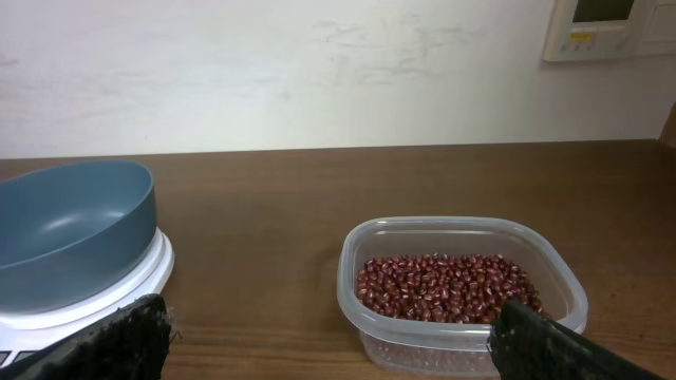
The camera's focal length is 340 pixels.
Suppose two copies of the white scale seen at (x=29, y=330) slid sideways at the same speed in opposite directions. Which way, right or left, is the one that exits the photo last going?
right
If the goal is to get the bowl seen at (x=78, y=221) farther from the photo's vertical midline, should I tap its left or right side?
right
